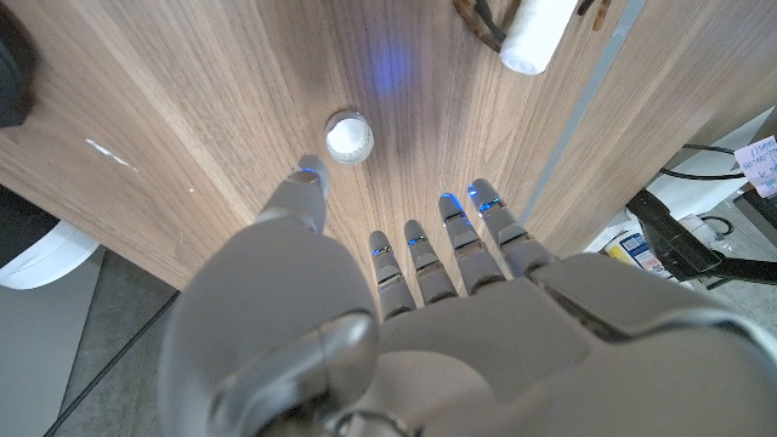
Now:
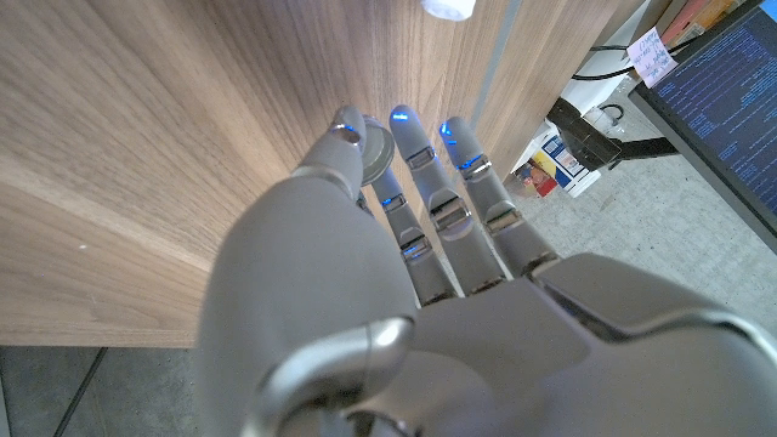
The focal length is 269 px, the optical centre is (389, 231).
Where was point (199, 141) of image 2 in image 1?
[295, 131]
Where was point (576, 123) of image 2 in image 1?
[663, 220]
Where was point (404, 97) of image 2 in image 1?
[471, 142]
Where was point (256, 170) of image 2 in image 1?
[330, 169]
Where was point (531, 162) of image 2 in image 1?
[604, 255]
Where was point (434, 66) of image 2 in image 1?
[505, 119]
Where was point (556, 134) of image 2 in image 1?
[639, 231]
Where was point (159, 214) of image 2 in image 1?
[249, 182]
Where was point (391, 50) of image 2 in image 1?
[467, 95]
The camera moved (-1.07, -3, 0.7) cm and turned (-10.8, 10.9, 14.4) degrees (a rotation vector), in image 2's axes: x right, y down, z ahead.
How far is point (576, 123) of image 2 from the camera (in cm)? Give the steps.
Same point in image 1: (663, 220)
Lens distortion: small, but non-square pixels can throw off triangulation
Depth ≈ 58.9 cm
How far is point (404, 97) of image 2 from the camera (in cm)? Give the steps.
Same point in image 1: (471, 142)
Lens distortion: small, but non-square pixels can throw off triangulation
Depth ≈ 24.7 cm
